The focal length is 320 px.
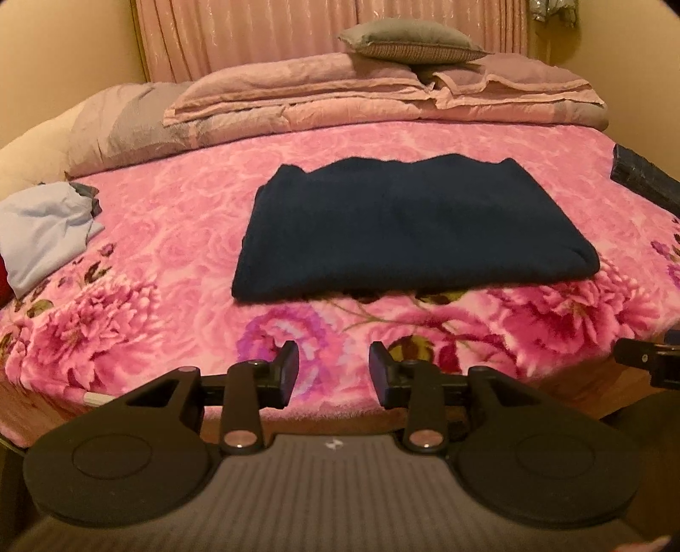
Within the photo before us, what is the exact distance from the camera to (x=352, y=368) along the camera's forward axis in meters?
0.27

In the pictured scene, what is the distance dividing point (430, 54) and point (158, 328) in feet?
3.00

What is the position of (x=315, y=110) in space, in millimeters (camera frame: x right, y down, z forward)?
(-51, -419, 746)

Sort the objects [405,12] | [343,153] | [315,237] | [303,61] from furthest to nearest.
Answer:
[405,12]
[303,61]
[343,153]
[315,237]

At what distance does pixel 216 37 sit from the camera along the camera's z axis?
142.2 cm

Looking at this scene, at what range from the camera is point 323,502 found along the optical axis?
4.3cm

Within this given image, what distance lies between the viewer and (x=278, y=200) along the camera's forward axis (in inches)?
16.59

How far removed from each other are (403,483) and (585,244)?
426 millimetres

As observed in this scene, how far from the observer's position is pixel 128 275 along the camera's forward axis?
0.40m

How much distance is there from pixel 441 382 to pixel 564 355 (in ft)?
0.84

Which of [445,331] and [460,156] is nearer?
[445,331]

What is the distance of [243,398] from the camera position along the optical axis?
7.6cm

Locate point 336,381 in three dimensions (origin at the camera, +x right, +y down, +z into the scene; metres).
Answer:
(0.001, 0.094, 0.262)

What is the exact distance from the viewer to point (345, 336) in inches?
11.73

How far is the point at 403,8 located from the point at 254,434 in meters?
2.10

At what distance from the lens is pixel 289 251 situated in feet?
1.18

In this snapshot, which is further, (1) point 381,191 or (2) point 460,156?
(2) point 460,156
